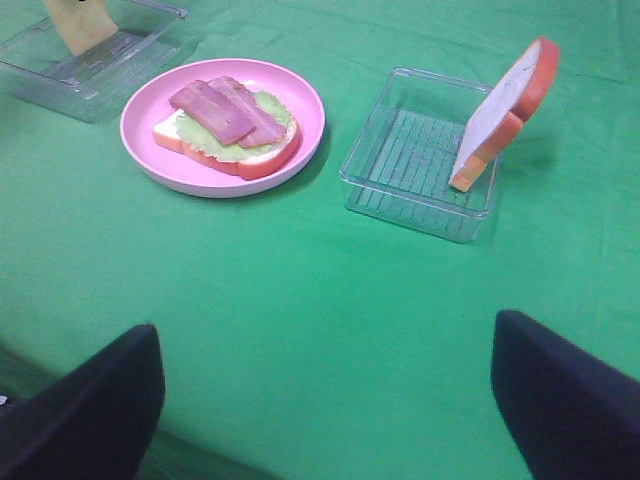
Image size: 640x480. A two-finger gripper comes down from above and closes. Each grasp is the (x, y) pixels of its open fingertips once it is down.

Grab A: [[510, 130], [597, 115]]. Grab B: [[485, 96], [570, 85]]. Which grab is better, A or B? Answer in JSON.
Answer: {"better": "B", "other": "slips"}

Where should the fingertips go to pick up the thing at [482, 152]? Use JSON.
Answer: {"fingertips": [[487, 75], [574, 88]]}

